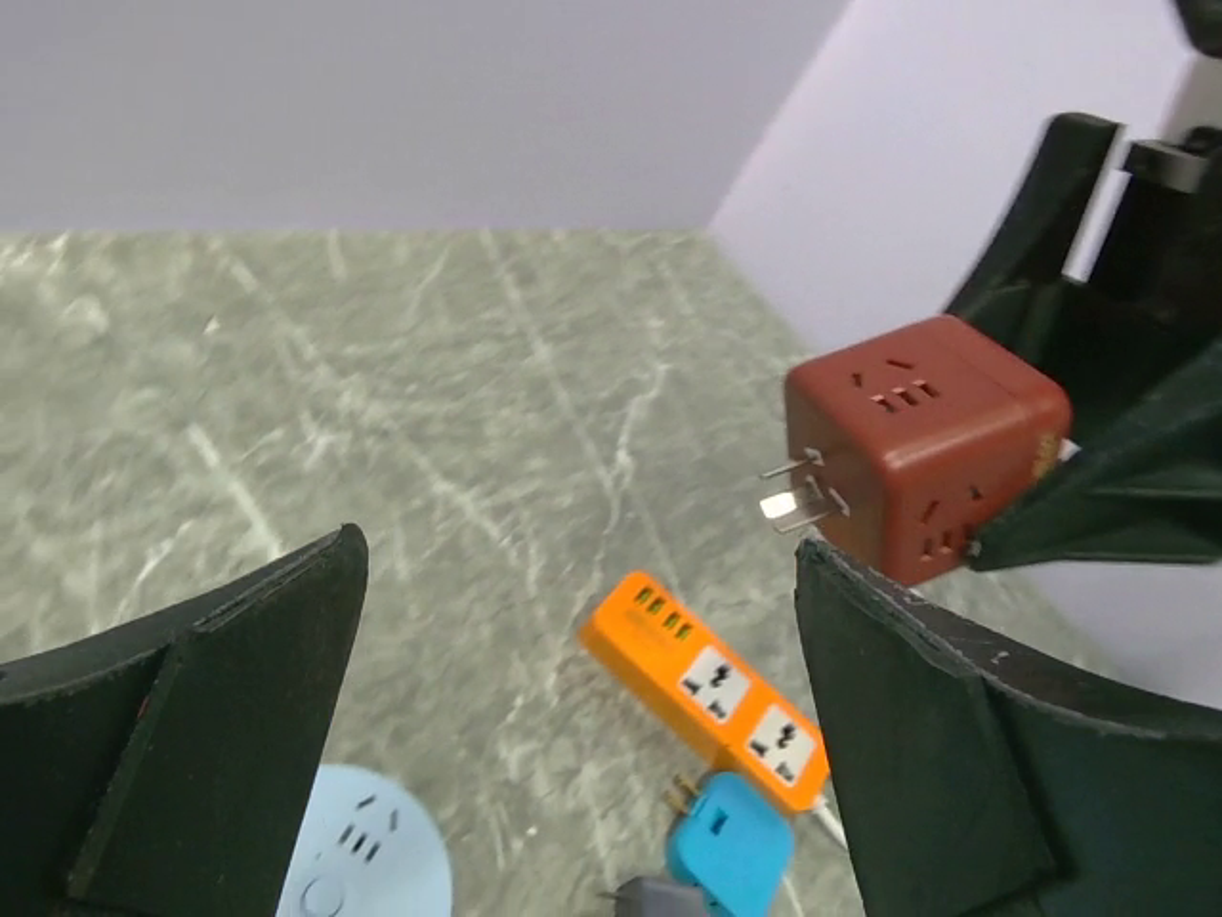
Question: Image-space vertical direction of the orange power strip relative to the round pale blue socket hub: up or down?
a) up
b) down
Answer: a) up

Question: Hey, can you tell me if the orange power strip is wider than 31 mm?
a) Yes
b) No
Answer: a) Yes

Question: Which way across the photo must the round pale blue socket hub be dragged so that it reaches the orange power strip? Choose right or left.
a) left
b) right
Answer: b) right

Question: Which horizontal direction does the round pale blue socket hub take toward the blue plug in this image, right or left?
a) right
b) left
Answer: a) right

